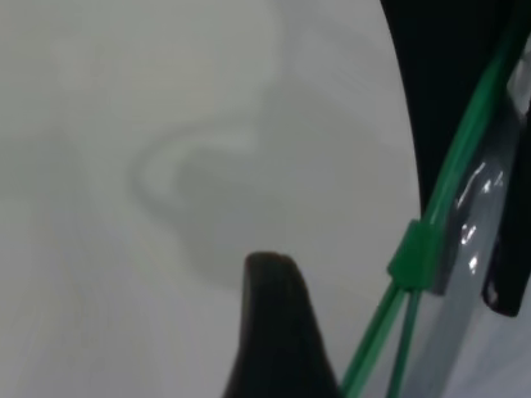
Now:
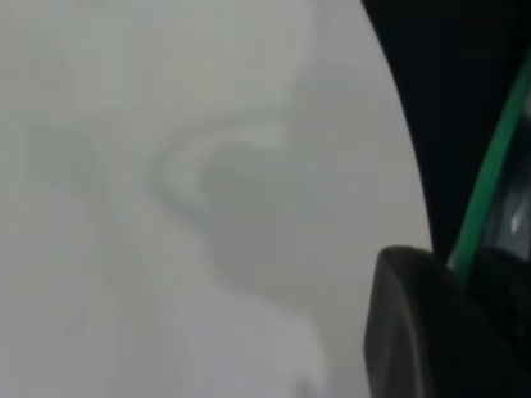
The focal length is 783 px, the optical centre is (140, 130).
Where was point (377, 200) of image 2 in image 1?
[311, 202]
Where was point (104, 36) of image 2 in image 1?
[70, 39]
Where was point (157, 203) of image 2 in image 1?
[110, 195]
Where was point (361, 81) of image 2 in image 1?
[302, 94]
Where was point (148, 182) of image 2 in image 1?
[103, 176]
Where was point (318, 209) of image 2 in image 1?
[258, 207]
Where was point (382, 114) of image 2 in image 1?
[320, 125]
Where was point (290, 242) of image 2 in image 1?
[231, 235]
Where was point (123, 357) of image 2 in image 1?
[71, 335]
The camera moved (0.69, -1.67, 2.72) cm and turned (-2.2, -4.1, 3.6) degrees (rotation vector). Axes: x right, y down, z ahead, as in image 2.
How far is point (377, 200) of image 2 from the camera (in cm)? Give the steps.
In image 1: (311, 202)
Lens distortion: small
Corrected for the turn = (311, 202) rotated by (2.2, 4.1, -3.6) degrees = (374, 160)
Parallax in y = 160 - 200 = -40 px
Pixels from centre = 160 - 130 = 30 px
Depth = (focal length * move down - pixels from centre * move ahead) / parallax = (783 * (-1.67) - 30 * 2.72) / (-40) = (-1307.61 - 81.6) / (-40) = -1389.21 / (-40) = 34.7 cm
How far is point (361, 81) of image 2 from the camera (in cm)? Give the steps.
In image 1: (302, 94)
Lens distortion: small
Corrected for the turn = (302, 94) rotated by (2.2, 4.1, -3.6) degrees = (358, 51)
Parallax in y = 51 - 81 = -30 px
Pixels from centre = 51 - 130 = -79 px
Depth = (focal length * move down - pixels from centre * move ahead) / parallax = (783 * (-1.67) - (-79) * 2.72) / (-30) = (-1307.61 - (-214.88)) / (-30) = -1092.73 / (-30) = 36.4 cm
